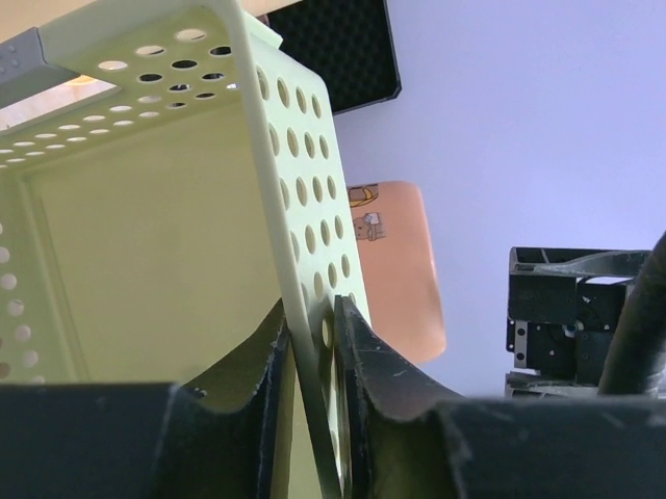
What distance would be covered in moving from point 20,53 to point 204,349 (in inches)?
5.80

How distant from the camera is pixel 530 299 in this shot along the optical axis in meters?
0.37

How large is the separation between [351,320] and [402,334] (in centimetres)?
34.4

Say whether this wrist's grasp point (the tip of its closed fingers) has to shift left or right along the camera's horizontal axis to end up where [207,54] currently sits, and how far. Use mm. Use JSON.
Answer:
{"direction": "left", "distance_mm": 37}

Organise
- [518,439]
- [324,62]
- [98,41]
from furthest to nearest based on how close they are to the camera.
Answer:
[324,62]
[98,41]
[518,439]

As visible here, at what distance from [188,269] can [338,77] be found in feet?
1.83

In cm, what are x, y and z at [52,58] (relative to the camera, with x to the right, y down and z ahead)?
(-8.7, -5.9, 13.4)

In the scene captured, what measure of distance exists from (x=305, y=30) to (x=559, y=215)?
53.0 centimetres

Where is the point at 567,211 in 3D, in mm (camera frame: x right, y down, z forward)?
(408, -66, 798)

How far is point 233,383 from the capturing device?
0.08 m

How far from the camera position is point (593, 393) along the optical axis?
0.35 meters

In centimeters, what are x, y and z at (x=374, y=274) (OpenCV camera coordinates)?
(3.9, 2.5, 43.6)

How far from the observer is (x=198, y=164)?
214mm

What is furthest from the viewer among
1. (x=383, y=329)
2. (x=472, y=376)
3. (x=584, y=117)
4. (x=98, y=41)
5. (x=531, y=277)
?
(x=472, y=376)

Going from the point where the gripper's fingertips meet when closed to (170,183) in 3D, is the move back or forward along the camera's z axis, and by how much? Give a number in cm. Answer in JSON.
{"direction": "forward", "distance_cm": 7.0}

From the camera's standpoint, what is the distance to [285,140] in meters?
0.13

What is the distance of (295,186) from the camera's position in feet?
0.44

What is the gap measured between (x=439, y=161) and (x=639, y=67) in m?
0.32

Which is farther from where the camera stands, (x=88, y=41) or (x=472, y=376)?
(x=472, y=376)

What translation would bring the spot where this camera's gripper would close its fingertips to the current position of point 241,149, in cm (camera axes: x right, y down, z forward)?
(-3.6, -6.6, 5.9)

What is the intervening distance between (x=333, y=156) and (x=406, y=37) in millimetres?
621

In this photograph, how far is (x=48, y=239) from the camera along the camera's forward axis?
241mm

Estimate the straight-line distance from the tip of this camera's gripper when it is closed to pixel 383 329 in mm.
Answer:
309

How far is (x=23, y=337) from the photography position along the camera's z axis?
232mm

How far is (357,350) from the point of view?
0.314 feet

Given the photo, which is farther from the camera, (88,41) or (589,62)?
(589,62)

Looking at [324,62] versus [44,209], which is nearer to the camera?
[44,209]
